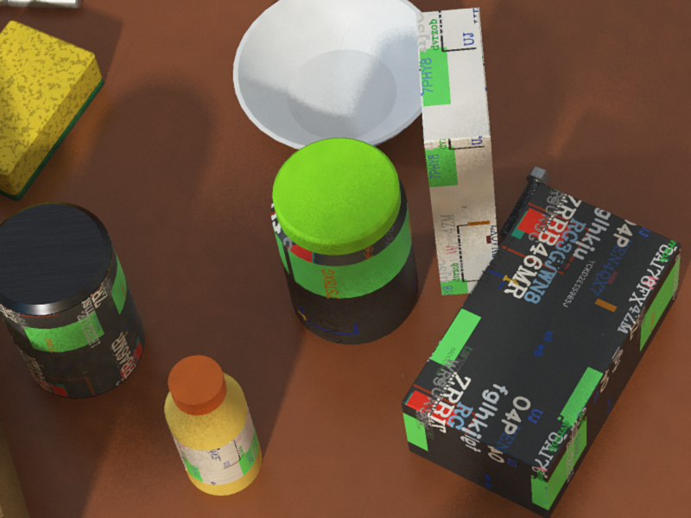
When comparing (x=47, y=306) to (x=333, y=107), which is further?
(x=333, y=107)

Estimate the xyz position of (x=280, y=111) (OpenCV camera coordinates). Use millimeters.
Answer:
(-41, -94, 1292)

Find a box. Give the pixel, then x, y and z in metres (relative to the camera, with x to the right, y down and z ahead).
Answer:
[542, 349], at (0.109, 0.050, 1.124)

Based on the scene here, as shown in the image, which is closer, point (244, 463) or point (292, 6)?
point (244, 463)

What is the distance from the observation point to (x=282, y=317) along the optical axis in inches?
48.19

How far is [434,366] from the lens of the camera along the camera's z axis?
3.690 ft

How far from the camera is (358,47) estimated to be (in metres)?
1.316

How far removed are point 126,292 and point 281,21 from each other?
0.772ft

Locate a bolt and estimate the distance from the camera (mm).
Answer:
(533, 181), 1244 mm

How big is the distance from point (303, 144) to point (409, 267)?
0.437 feet

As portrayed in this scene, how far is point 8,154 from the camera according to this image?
1265 millimetres

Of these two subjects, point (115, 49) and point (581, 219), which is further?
point (115, 49)

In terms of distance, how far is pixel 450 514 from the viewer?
3.764ft

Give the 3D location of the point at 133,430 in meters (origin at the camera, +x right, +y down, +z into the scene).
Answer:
(-0.125, 0.101, 1.195)

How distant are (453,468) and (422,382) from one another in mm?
64

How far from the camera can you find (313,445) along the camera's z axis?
1.178 metres

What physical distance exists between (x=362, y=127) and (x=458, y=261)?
14.1cm

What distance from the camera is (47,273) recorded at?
1.126 meters

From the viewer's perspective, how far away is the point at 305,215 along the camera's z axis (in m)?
1.120
